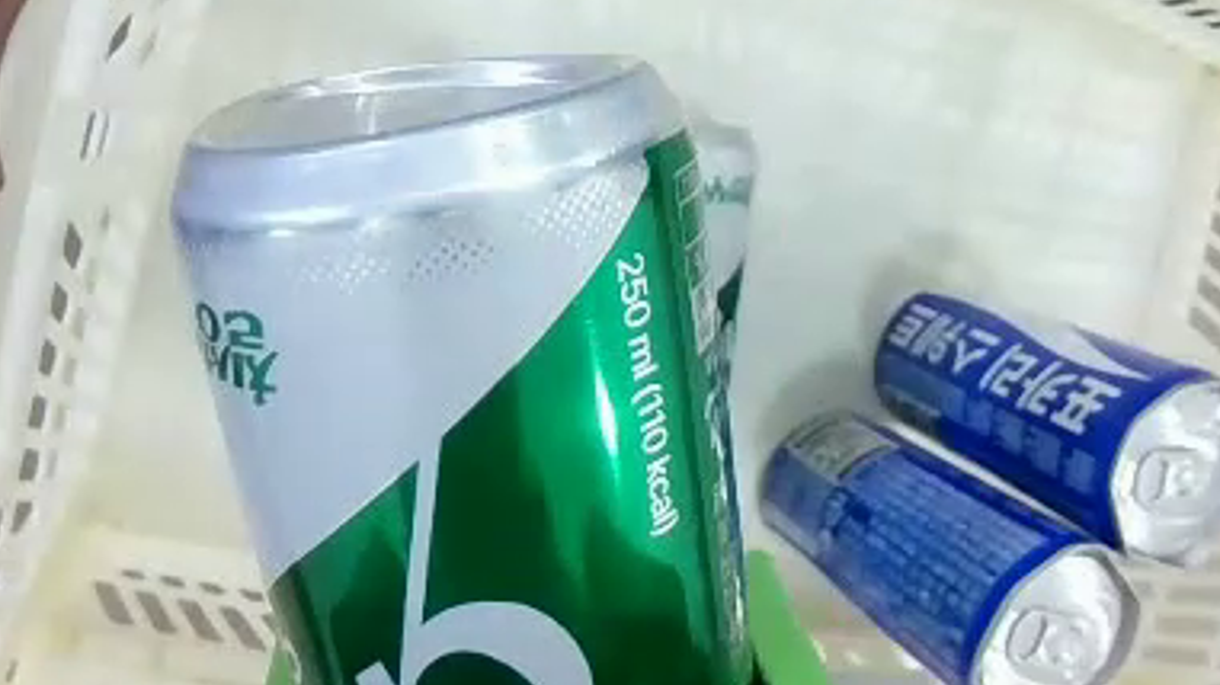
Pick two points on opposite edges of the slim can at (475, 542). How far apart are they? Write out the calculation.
Actual size ≈ 4.6 cm
Opposite edges: (260, 555), (736, 528)
Apparent size = √((736 - 260)² + (555 - 528)²) = 477 px
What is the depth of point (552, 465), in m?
0.10
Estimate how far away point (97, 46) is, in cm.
19.2
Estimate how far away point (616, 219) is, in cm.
9.5
